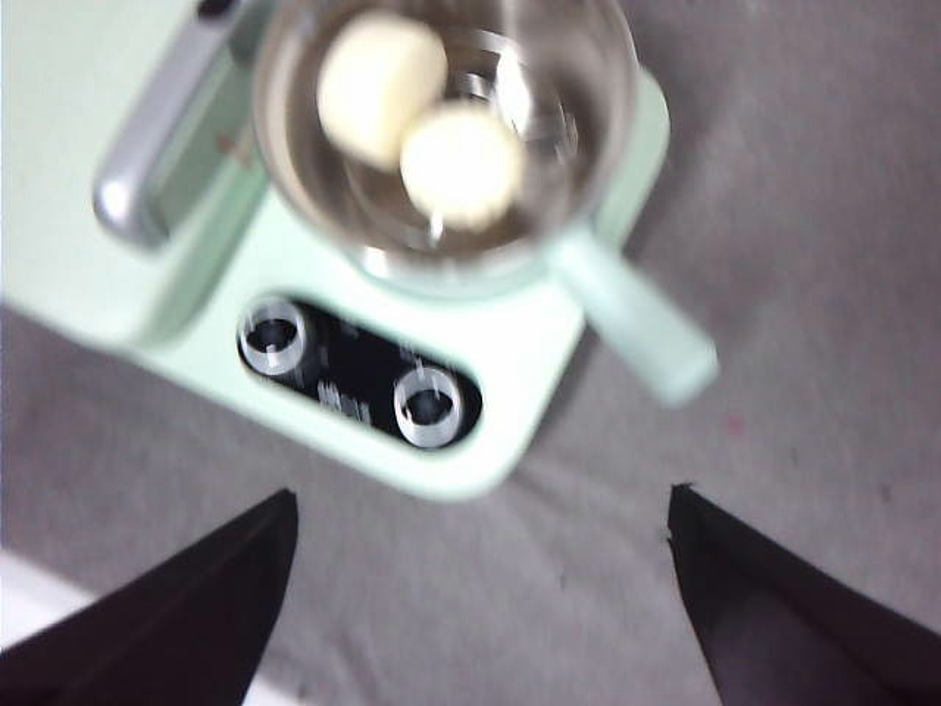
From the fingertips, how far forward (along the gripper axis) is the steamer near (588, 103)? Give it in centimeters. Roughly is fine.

Close to 20 centimeters.

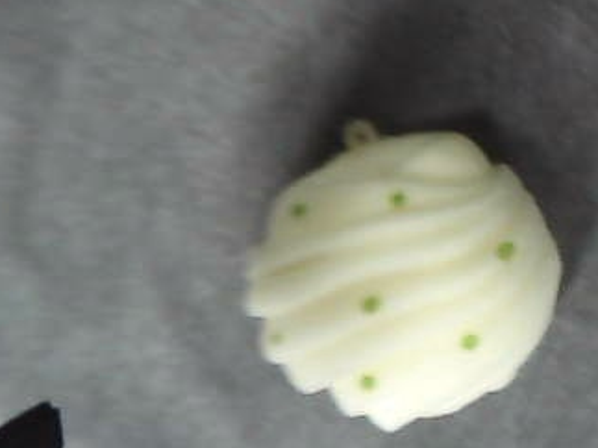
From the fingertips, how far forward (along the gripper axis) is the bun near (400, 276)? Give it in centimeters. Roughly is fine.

Close to 3 centimeters.

